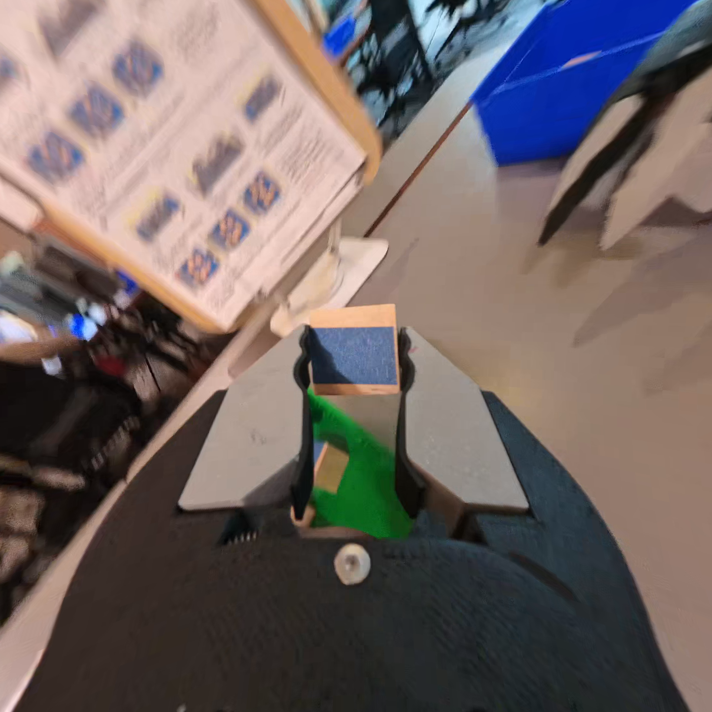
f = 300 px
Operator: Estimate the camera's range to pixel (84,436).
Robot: I'd estimate 1.691 m.
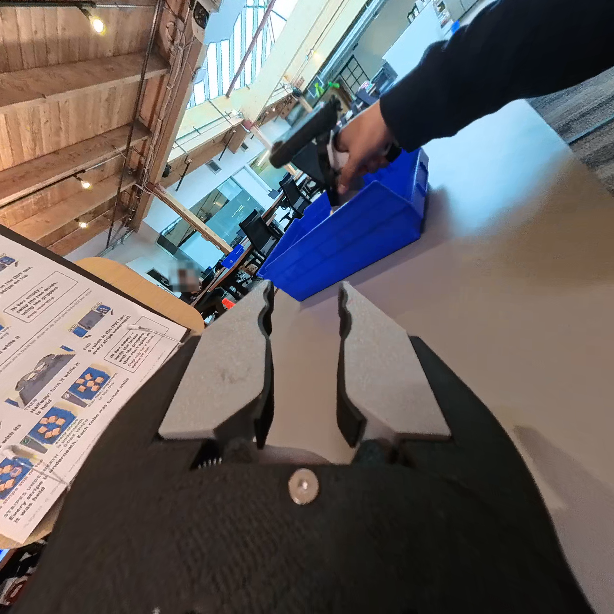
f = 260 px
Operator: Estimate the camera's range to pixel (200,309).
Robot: I'd estimate 4.692 m.
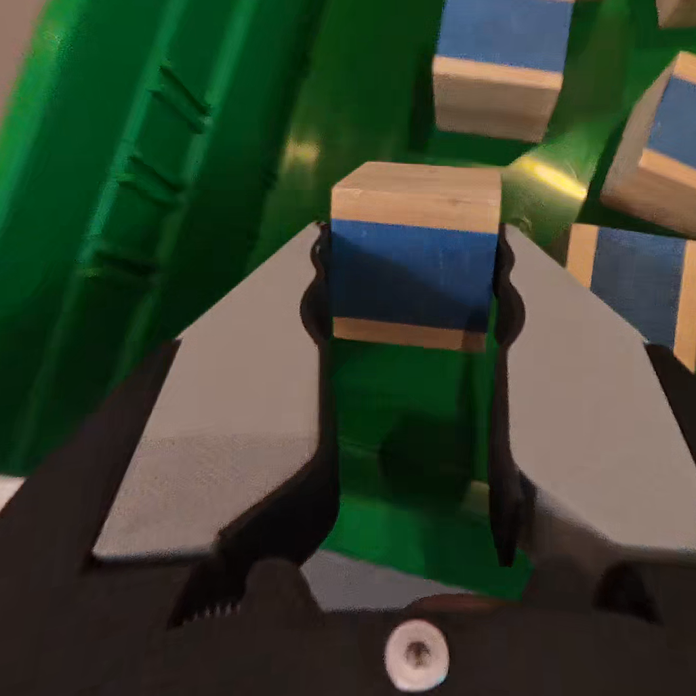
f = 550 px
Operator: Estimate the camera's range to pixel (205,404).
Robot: I'd estimate 0.085 m.
